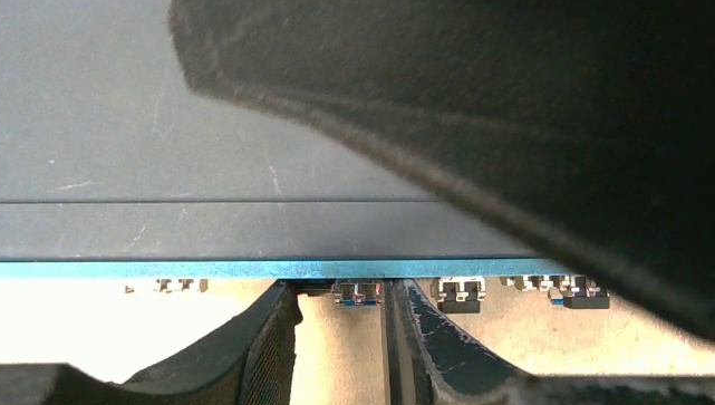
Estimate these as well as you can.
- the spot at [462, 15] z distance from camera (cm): 4.1
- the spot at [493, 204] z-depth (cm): 4.2
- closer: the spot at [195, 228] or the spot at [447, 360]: spot at [447, 360]
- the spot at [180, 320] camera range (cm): 17.0
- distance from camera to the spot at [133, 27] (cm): 13.8
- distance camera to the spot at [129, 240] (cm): 12.9
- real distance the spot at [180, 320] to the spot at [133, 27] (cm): 9.7
